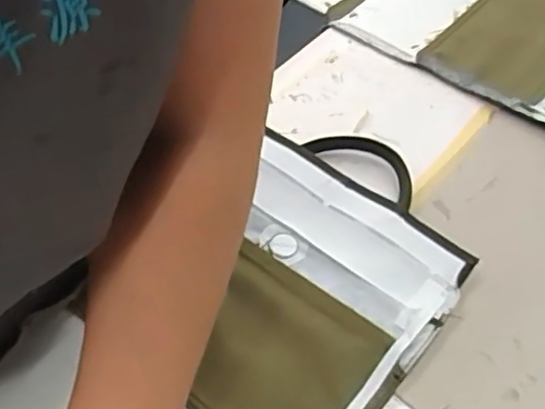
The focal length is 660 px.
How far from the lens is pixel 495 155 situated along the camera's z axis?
1.902ft

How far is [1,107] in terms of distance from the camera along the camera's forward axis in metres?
0.214

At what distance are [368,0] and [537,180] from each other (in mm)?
273

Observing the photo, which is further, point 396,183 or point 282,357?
point 396,183

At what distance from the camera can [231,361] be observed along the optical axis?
0.434 meters

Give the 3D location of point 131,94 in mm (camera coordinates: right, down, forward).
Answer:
(-51, -39, 236)

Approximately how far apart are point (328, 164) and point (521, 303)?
7.14 inches

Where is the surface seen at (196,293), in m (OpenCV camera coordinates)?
(-0.038, 0.045, 0.328)

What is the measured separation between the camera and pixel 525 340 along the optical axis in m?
0.449

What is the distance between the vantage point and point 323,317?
45.4 cm

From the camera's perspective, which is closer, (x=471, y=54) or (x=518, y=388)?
(x=518, y=388)

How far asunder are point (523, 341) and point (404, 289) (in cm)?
8.7

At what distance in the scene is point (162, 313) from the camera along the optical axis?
32.0 centimetres

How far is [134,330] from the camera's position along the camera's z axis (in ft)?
1.035

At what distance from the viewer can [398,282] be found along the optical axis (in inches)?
18.41

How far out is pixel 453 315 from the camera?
459mm

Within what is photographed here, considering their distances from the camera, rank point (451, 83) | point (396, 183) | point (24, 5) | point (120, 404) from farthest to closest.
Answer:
point (451, 83), point (396, 183), point (120, 404), point (24, 5)

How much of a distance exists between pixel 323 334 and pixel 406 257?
87mm

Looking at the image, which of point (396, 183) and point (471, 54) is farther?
point (471, 54)

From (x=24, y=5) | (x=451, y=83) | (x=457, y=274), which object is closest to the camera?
(x=24, y=5)

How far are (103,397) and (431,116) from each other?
0.402 meters

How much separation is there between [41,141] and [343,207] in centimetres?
31.2

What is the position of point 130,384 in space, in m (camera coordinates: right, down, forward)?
(-0.071, 0.089, 0.322)
